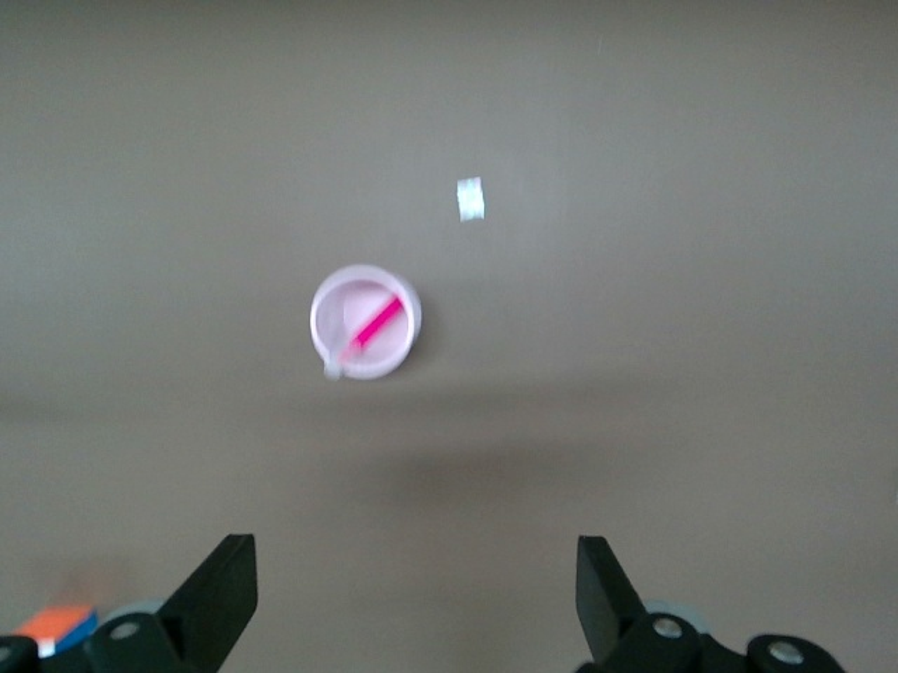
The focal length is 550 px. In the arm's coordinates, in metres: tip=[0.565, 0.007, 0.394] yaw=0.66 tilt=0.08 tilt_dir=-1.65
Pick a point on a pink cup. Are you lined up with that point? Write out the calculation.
Pink cup: pixel (362, 323)
Going straight down, the gripper lands at: (464, 346)
Offset right in the picture: about -0.098 m
Offset up in the picture: about 0.028 m
Picture right, in the arm's axes = (cos(yaw), sin(yaw)) = (cos(0.66), sin(0.66)) = (0.790, 0.613)
Picture up, in the arm's axes = (-sin(yaw), cos(yaw)) = (-0.613, 0.790)
Move = offset right * picture right + offset up * picture up = -0.098 * (0.790, 0.613) + 0.028 * (-0.613, 0.790) = (-0.095, -0.038) m
Goal = tip + move = (0.565, 0.007) + (-0.095, -0.038) = (0.470, -0.031) m
Length of the move = sqrt((-0.095)^2 + (-0.038)^2) = 0.102 m
Lined up (within 0.02 m)? 0.102 >= 0.02, so no
